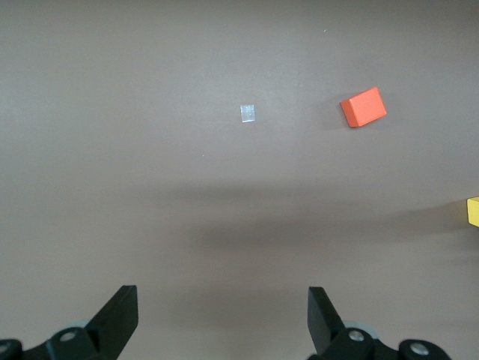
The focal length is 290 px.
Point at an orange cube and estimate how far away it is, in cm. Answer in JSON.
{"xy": [364, 108], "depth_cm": 47.6}
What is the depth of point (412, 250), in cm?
56.2
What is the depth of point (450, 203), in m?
0.55
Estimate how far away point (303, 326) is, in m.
0.59
